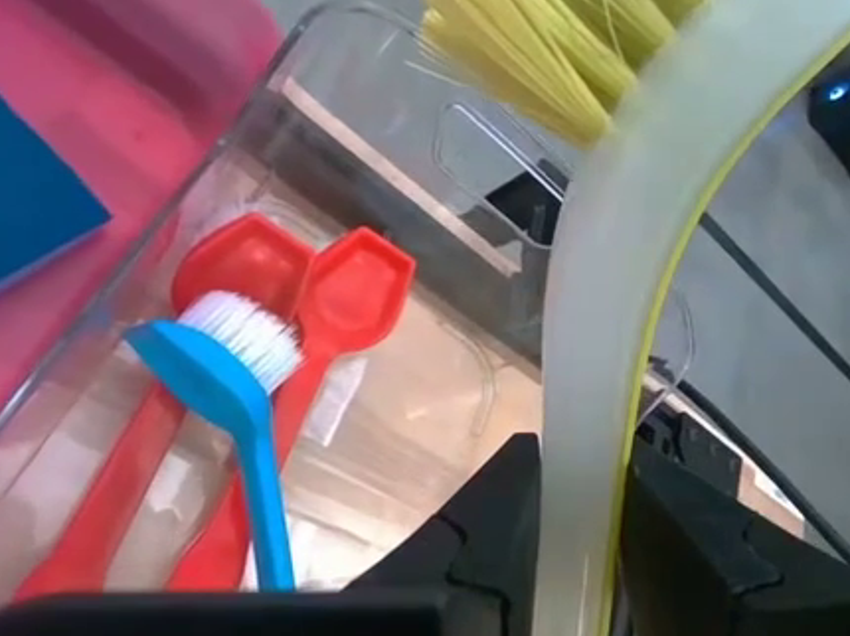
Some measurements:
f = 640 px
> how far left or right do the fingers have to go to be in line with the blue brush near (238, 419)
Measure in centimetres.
10.3 centimetres to the left or so.
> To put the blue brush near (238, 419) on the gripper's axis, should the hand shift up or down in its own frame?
It's down in the gripper's frame.
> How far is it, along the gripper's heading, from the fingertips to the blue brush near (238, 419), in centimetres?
Roughly 9.4 centimetres ahead of the tips.
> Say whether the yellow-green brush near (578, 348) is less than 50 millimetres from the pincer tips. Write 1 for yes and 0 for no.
1
